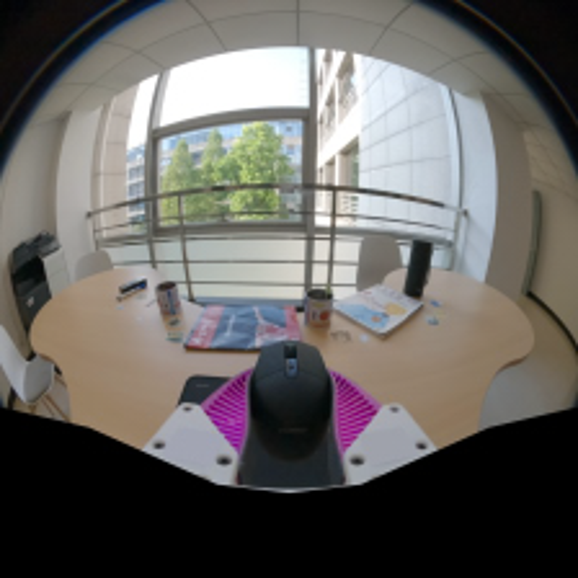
The range from the camera to the surface at (452,230) is 1.76 metres.
The range from the camera to the surface at (455,331) is 0.53 metres.
The range from the camera to the surface at (295,334) is 0.54 metres.
